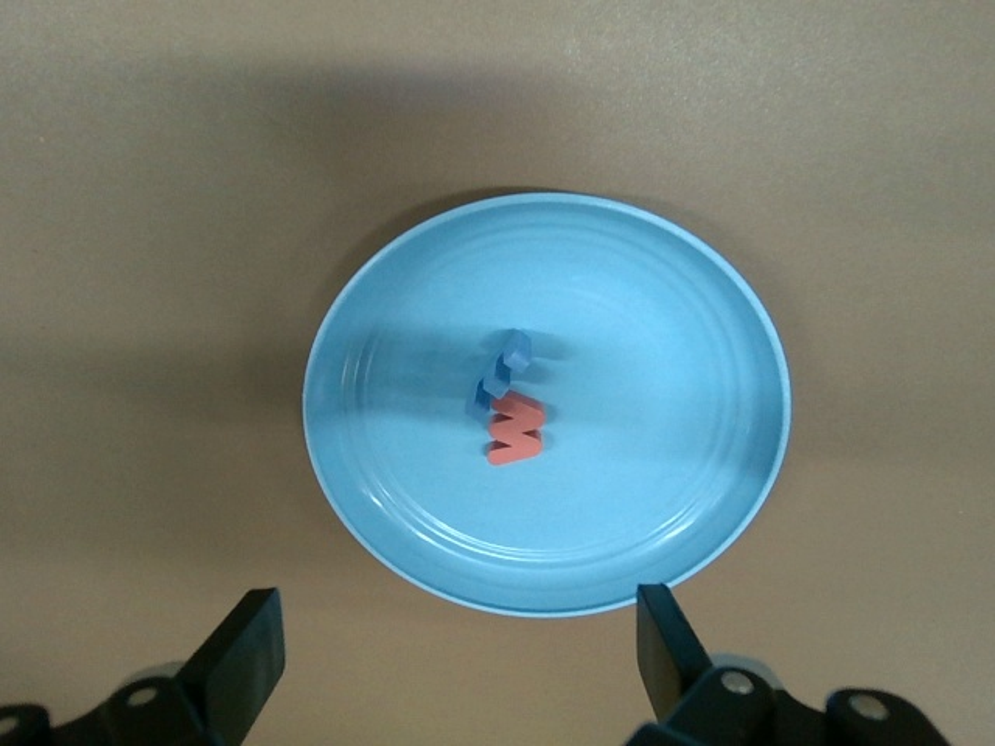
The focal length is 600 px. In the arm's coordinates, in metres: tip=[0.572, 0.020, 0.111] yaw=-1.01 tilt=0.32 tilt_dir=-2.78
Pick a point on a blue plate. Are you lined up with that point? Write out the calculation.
Blue plate: at (658, 372)
Spot straight below the gripper: (487, 421)
Offset right in the picture ≈ 0.072 m
Offset up in the picture ≈ 0.017 m
Picture right, in the arm's axes = (cos(yaw), sin(yaw)) = (cos(-1.01), sin(-1.01)) = (0.532, -0.847)
Picture up, in the arm's axes = (-sin(yaw), cos(yaw)) = (0.847, 0.532)
Move = offset right × picture right + offset up × picture up = 0.072 × (0.532, -0.847) + 0.017 × (0.847, 0.532) = (0.053, -0.052) m
Goal = tip + move = (0.572, 0.020) + (0.053, -0.052) = (0.625, -0.032) m
Length of the move = √(0.053² + (-0.052)²) = 0.074 m
Lined up (within 0.02 m)? 0.074 ≥ 0.02, so no
